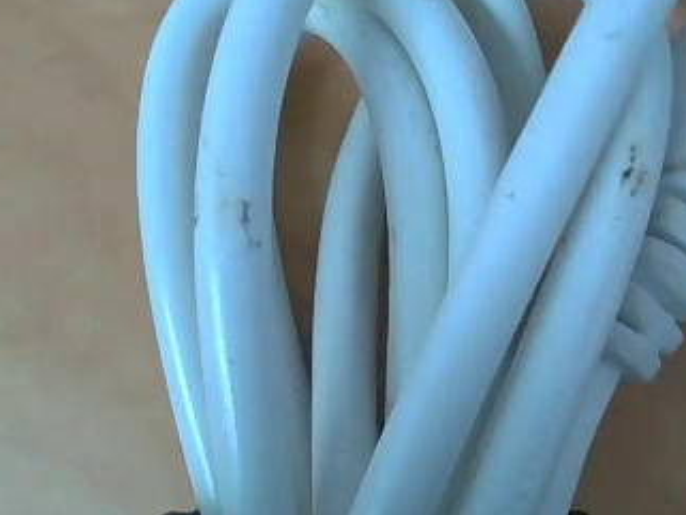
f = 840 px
[request] Who's farther from the camera here, pixel (313, 75) or pixel (618, 43)?
[reply] Farther: pixel (313, 75)
[request] Camera distance of pixel (620, 340)?
[reply] Around 79 millimetres.
[request] What's the range from the camera to pixel (161, 103)?
[reply] Roughly 92 millimetres.
[request] Estimate the distance that separates pixel (161, 103) and pixel (313, 75).
[reply] roughly 26 millimetres
[request] Where along the depth axis is pixel (445, 131), counting from the camera?
[reply] Maybe 84 millimetres.
[request] What's the camera depth reading for pixel (597, 67)?
[reply] Somewhere near 75 millimetres.
[request] Compute the norm of the vector from pixel (620, 340) to pixel (539, 383).
[reply] 10 millimetres or so.
